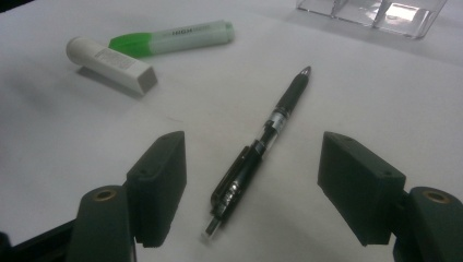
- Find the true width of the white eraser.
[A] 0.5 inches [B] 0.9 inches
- B
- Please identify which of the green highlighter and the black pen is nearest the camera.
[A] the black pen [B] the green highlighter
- A
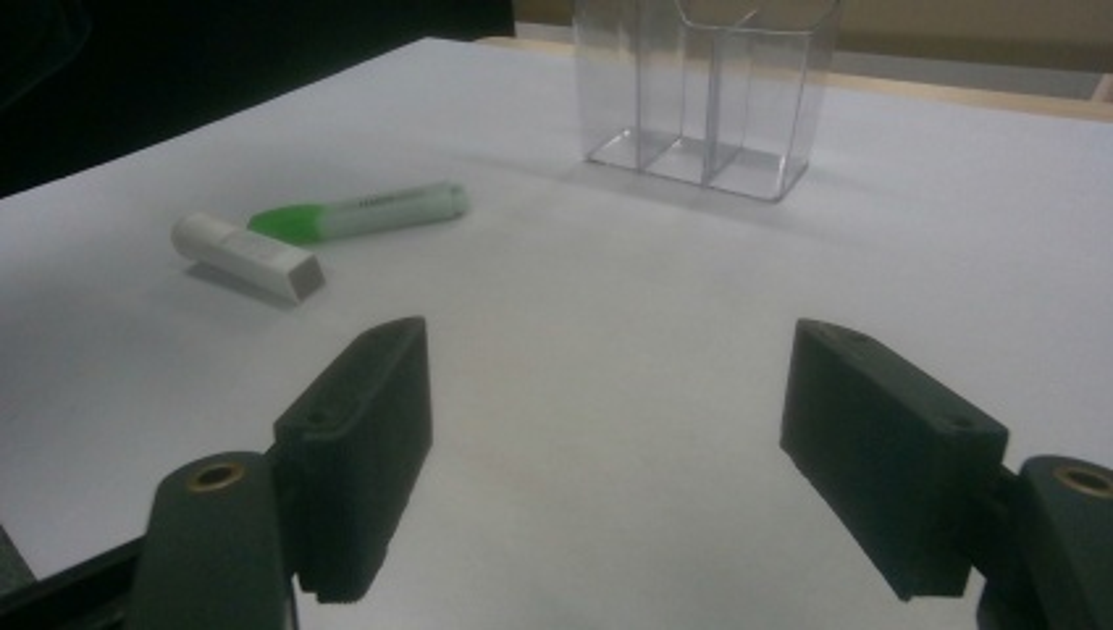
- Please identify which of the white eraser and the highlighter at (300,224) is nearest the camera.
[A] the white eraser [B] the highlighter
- A
